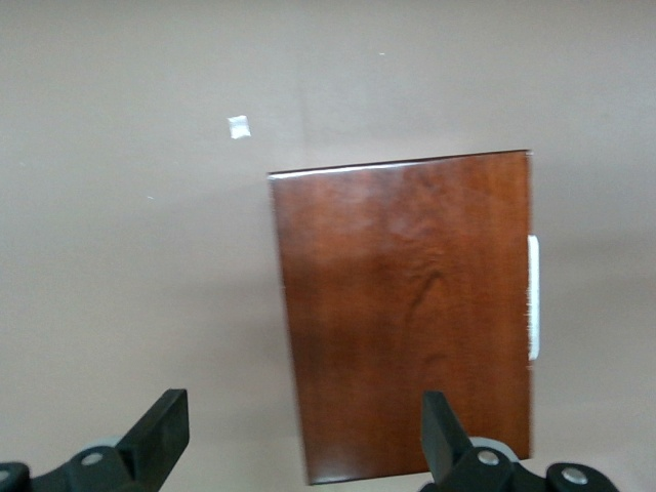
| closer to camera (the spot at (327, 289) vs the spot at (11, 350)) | the spot at (327, 289) |
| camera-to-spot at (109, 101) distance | 558 millimetres |
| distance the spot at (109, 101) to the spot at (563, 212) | 694 millimetres |
